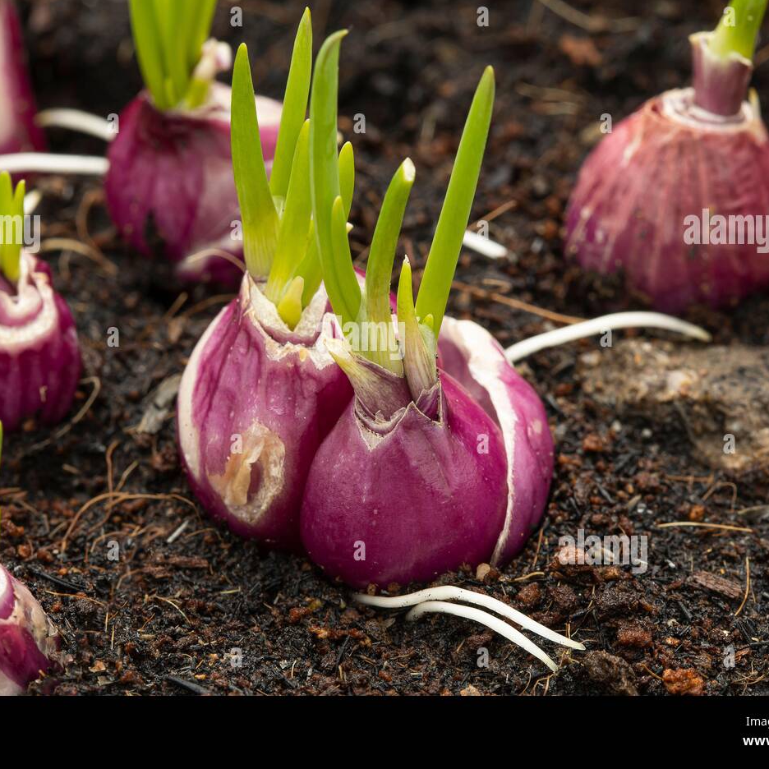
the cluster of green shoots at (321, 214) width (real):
1.5 in.
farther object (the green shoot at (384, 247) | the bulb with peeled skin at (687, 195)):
The bulb with peeled skin.
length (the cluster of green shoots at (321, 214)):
2.1 in.
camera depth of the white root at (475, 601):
11.2 in.
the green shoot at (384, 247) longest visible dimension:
2.0 in.
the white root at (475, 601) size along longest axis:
1.3 in.
